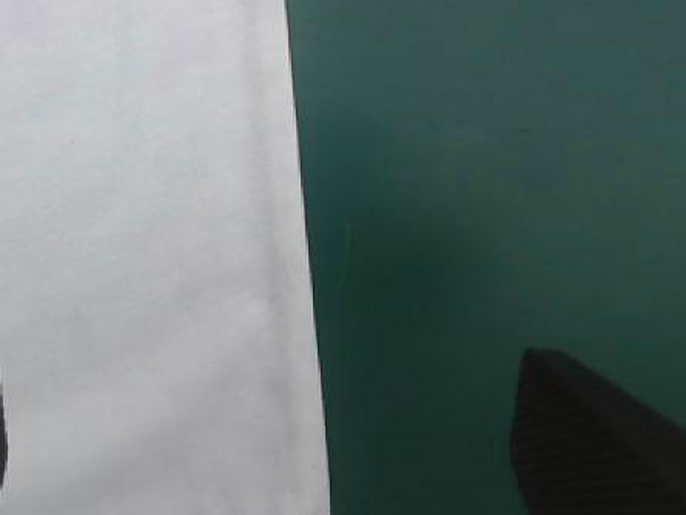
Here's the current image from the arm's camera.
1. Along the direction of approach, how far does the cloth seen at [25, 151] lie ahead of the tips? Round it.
Still 0.12 meters.
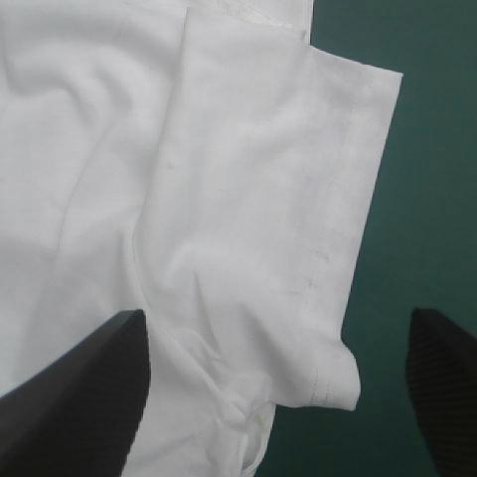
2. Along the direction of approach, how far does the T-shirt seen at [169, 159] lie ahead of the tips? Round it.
Still 0.15 meters.
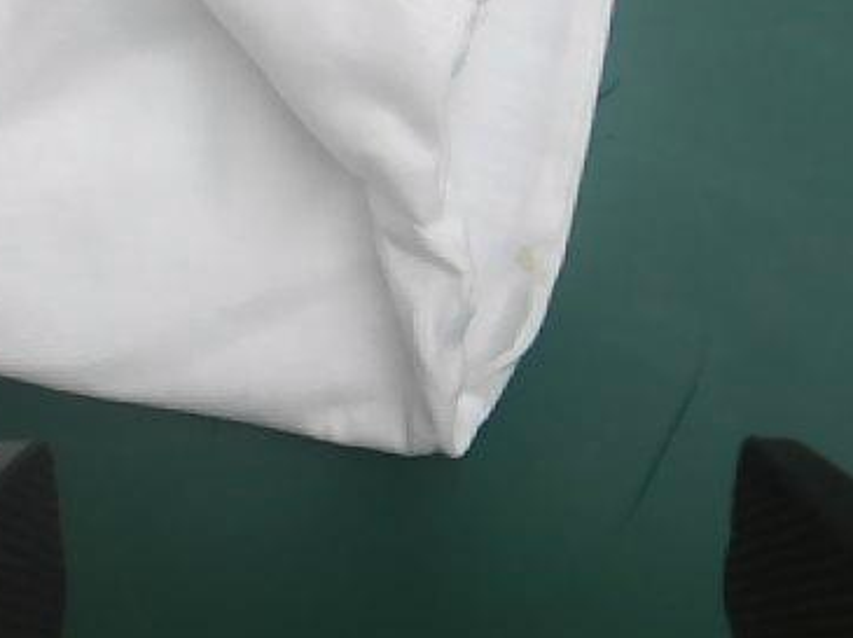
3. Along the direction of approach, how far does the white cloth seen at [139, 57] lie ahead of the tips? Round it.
Still 0.15 meters.
